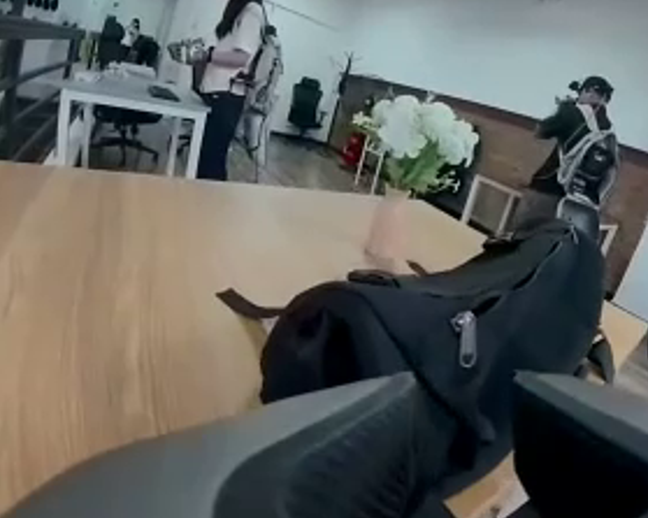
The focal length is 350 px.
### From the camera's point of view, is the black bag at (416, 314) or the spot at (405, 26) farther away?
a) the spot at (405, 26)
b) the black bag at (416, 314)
a

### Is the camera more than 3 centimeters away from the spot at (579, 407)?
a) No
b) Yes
b

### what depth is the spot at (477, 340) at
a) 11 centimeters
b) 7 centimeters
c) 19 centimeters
c

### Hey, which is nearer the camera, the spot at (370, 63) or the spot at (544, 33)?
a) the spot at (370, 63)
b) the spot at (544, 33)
b

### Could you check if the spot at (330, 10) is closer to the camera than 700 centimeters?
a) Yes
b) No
a

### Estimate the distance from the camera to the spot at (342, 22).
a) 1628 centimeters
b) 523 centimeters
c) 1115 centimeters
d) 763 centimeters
b

